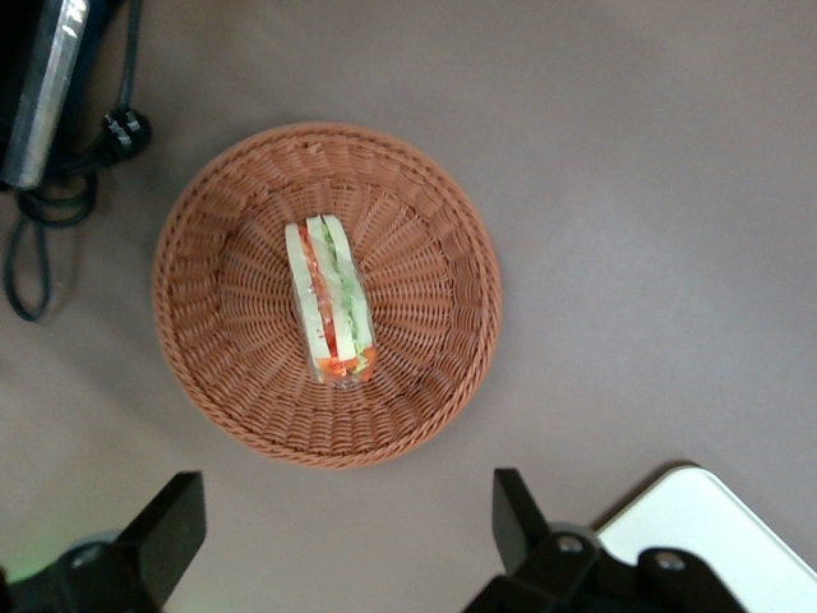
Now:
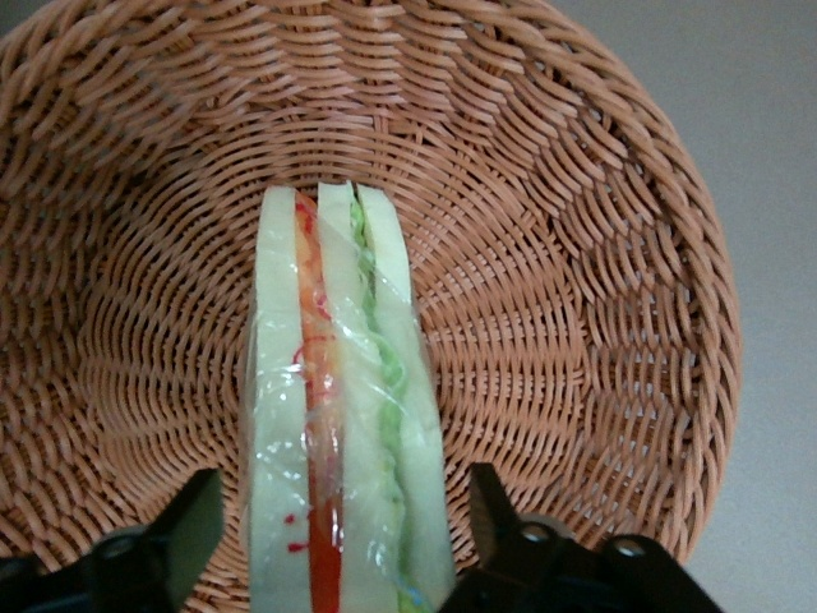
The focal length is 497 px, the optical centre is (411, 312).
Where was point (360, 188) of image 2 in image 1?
[324, 217]
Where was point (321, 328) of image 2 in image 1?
[318, 277]
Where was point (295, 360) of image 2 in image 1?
[310, 288]
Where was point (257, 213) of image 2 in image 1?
[283, 238]
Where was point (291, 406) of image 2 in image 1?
[311, 302]
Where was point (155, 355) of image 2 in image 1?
[254, 309]
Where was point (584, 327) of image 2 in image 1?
[442, 253]
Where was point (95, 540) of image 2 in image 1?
[248, 396]
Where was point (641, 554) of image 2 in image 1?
on the gripper
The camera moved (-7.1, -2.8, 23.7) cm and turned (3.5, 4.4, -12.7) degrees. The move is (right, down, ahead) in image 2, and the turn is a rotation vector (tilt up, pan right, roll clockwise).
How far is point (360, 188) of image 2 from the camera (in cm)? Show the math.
Same point in image 1: (324, 217)
Lens distortion: small
With the camera's turn undone = (324, 217) rotated by (-3.5, -4.4, 12.7) degrees = (305, 226)
Disparity in x = 305 - 360 = -55 px
Pixels from centre = 305 - 411 = -106 px
Depth = (focal length · move right - pixels from centre · move ahead) / disparity = (497 · (-7.1) - (-106) · 23.7) / (-55) = (-3528.7 - (-2512.2)) / (-55) = -1016.5 / (-55) = 18.5 cm
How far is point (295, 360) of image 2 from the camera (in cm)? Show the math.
Same point in image 1: (310, 288)
Lens distortion: small
With the camera's turn undone = (310, 288) rotated by (-3.5, -4.4, 12.7) degrees = (275, 292)
Disparity in y = 292 - 360 = -68 px
Pixels from centre = 292 - 312 = -20 px
Depth = (focal length · move down - pixels from centre · move ahead) / disparity = (497 · (-2.8) - (-20) · 23.7) / (-68) = (-1391.6 - (-474)) / (-68) = -917.6 / (-68) = 13.5 cm
